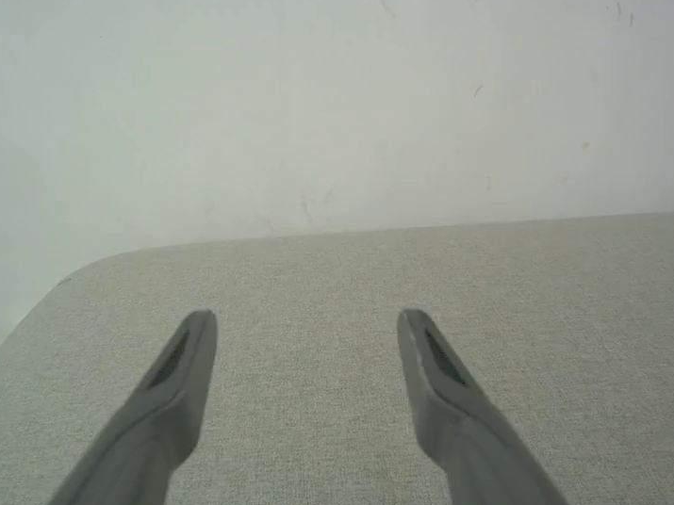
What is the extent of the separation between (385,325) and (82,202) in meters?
0.531

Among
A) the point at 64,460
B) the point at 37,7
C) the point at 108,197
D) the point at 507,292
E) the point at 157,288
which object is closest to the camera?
the point at 64,460

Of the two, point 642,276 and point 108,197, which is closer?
point 642,276

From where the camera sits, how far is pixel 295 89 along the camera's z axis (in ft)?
1.935

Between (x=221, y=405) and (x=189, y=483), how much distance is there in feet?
0.178

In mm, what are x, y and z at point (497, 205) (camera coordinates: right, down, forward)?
(232, -68, 676)

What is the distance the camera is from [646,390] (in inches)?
10.82

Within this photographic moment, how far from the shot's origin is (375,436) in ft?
0.877

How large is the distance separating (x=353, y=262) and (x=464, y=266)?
0.100m

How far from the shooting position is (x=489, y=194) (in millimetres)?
667

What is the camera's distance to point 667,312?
33.6cm

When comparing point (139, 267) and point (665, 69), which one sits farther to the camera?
point (665, 69)

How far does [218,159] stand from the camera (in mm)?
634

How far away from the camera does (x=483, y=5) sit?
0.544 m

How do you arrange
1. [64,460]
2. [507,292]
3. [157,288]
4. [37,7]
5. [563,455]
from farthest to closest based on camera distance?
[37,7]
[157,288]
[507,292]
[64,460]
[563,455]

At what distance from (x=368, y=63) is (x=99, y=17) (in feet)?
1.076

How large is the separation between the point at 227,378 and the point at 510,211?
20.02 inches

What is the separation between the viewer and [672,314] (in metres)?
0.333

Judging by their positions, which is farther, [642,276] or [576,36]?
[576,36]

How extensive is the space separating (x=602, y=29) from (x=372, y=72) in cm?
28.2

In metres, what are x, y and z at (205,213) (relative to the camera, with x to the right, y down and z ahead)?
(-0.195, -0.058, 0.676)

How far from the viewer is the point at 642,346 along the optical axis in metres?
0.309

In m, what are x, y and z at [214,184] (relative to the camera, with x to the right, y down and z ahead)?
(-0.175, -0.098, 0.653)
